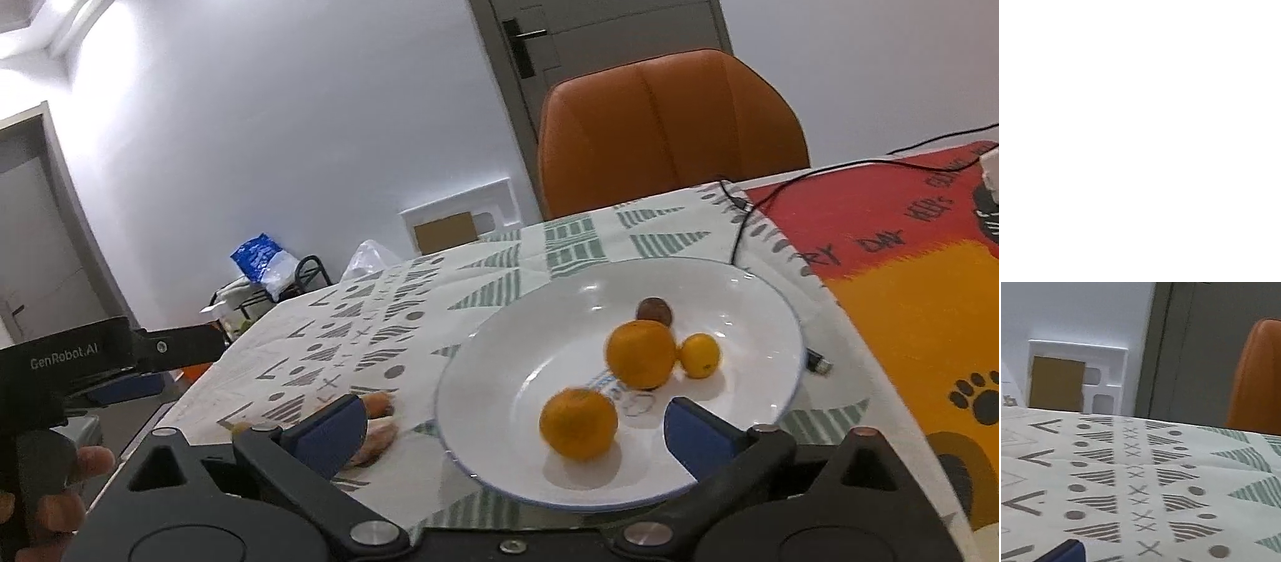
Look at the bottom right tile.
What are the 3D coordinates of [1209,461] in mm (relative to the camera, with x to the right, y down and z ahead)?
(82, 47, 448)

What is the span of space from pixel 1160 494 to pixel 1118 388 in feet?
4.489

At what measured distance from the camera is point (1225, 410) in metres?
1.789

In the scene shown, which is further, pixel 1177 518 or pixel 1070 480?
pixel 1070 480

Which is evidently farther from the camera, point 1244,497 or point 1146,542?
point 1244,497

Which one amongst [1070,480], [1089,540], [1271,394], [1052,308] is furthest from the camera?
[1052,308]

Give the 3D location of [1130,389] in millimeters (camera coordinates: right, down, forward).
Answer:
(-47, -149, 1748)

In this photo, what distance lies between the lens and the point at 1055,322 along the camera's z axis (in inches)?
64.59

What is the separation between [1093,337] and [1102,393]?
25.5 centimetres

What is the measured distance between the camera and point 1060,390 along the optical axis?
1688mm

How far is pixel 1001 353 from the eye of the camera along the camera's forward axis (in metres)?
1.682

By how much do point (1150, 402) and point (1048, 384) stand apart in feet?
1.570

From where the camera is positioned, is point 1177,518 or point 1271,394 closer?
point 1177,518

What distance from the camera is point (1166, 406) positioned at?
1.789 m

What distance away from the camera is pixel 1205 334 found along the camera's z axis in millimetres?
1655

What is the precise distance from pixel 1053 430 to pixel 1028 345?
128.5 cm

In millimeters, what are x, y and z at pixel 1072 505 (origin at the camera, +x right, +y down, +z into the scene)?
(-65, 76, 343)

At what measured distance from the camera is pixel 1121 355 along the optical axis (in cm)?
167.7

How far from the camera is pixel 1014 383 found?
163.2 cm

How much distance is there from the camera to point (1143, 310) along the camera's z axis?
5.319 feet

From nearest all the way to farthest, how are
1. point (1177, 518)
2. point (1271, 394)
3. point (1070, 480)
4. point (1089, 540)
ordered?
1. point (1089, 540)
2. point (1177, 518)
3. point (1070, 480)
4. point (1271, 394)

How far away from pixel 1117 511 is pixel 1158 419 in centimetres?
147.3

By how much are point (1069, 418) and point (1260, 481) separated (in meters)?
0.268
